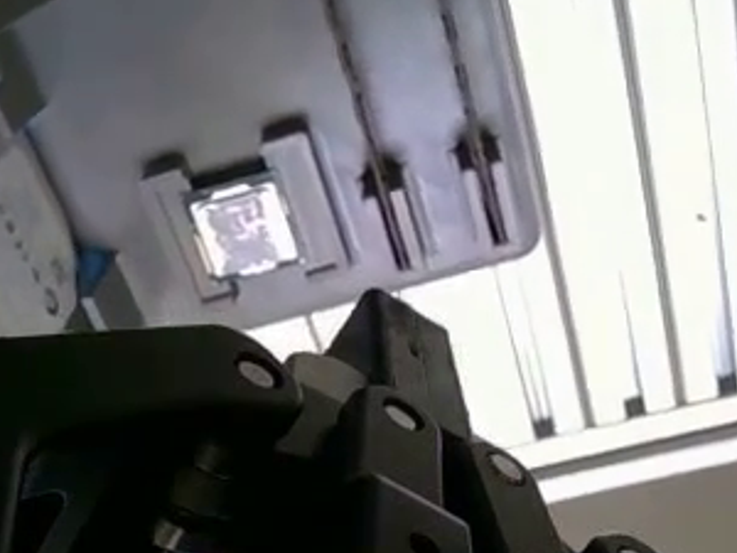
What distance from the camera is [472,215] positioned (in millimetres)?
346

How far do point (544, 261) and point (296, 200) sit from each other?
0.102 metres

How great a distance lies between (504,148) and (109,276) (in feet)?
0.503

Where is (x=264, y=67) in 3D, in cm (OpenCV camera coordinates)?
(-3.6, -7.2, 34.7)

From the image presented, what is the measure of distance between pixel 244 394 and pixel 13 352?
2.6cm

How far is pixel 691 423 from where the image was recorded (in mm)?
420

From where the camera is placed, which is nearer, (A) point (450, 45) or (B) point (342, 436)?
(B) point (342, 436)

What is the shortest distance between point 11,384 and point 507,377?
13.20 inches

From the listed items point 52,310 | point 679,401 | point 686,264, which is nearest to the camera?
point 52,310

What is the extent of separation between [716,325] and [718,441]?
5.7cm

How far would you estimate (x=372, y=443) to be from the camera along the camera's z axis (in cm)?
10.8

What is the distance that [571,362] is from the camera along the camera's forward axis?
408 mm

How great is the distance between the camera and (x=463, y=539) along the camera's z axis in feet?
0.310

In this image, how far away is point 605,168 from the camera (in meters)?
0.371

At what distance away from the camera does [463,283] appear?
39.3 cm

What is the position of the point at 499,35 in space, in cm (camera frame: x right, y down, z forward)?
(4.5, -8.2, 34.4)

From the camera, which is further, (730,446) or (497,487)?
(730,446)

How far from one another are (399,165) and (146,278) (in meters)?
0.108

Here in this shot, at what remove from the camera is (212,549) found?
0.345ft

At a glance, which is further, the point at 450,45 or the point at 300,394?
the point at 450,45

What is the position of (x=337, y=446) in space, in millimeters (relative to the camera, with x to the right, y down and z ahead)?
(-4, 20, 111)

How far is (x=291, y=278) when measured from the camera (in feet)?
1.242

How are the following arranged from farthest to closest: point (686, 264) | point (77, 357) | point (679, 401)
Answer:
point (679, 401) > point (686, 264) > point (77, 357)
